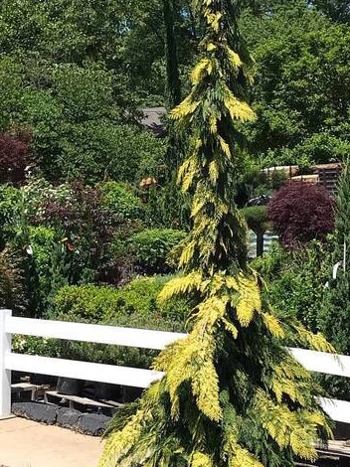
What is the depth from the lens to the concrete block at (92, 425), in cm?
978.9
